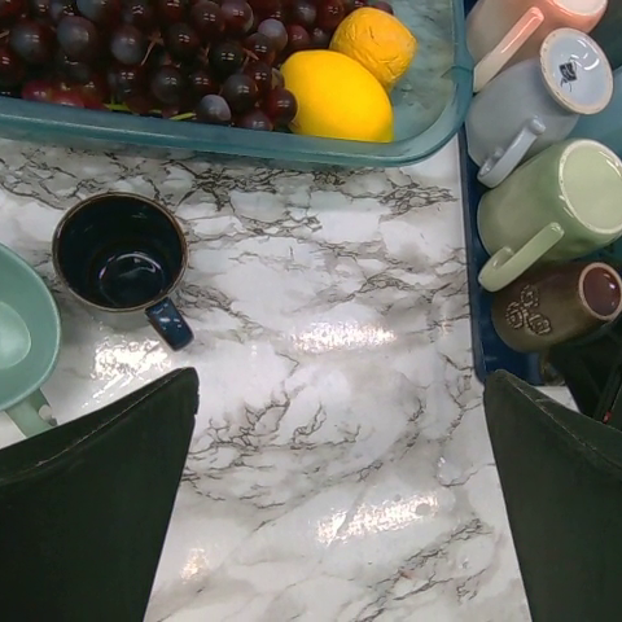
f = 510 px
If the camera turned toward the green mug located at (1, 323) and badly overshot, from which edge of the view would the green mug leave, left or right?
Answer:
right
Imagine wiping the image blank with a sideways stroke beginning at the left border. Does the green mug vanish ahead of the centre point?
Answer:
yes
